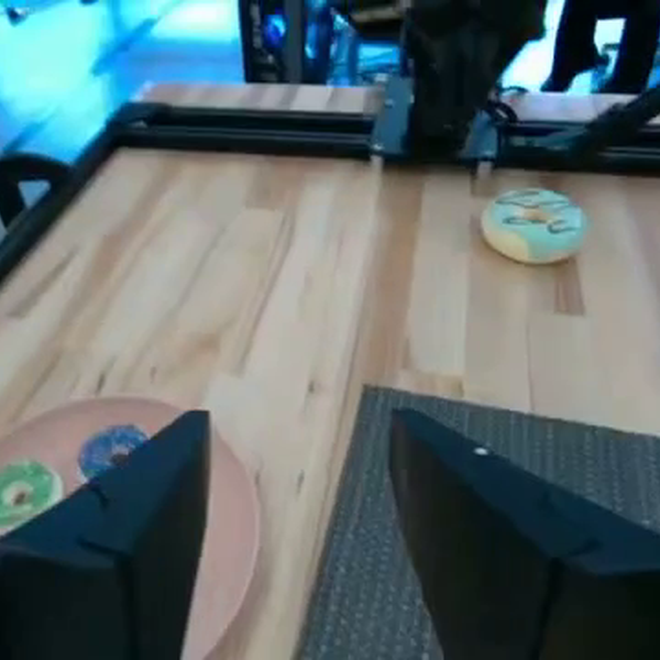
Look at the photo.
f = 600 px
1. Given the gripper's current pointing direction, how far ahead of the fingertips is the blue donut at (112, 442)? Tell me briefly.
Looks like 9.2 inches.
2. how far is the green donut at (22, 488) in front of gripper along the direction its pointing
Tell me briefly.
Roughly 8.1 inches.
3. State the lateral offset of the green donut at (22, 488) with respect to the gripper tips. Reply in plain English.
5.8 inches to the left to line up with the green donut at (22, 488).
4. Would you need to slide right to line up with the blue donut at (112, 442)? (Y/N)
N
5. Need the vertical delta between the gripper's pointing axis and the blue donut at (112, 442) in tool coordinates. Tell me briefly.
Moving 5.4 inches down aligns it.
